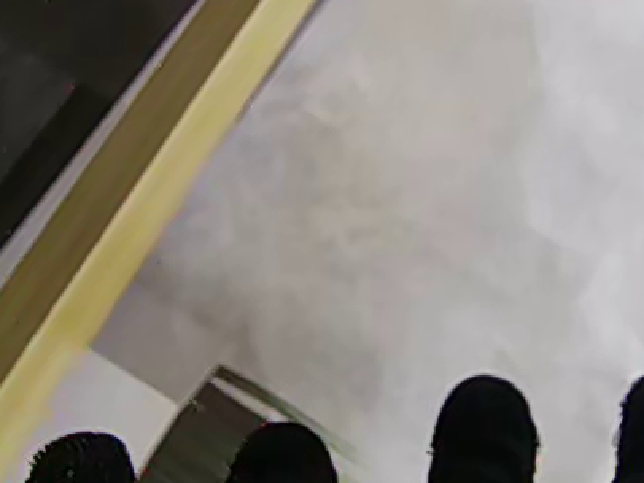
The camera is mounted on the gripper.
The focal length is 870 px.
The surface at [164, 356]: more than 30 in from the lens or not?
No
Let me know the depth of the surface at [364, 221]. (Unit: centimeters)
Around 52.5 cm.
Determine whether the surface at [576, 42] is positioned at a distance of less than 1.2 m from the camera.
Yes
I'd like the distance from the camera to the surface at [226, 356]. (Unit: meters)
Roughly 0.510 m from the viewpoint.
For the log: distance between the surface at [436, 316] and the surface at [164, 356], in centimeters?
About 15.6 cm.
